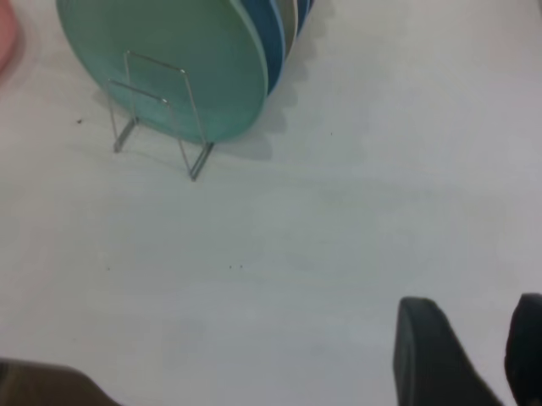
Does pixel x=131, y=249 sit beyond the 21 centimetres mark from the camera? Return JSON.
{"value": true}
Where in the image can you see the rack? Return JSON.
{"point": [162, 111]}
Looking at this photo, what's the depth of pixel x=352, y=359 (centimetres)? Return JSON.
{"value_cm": 42.1}
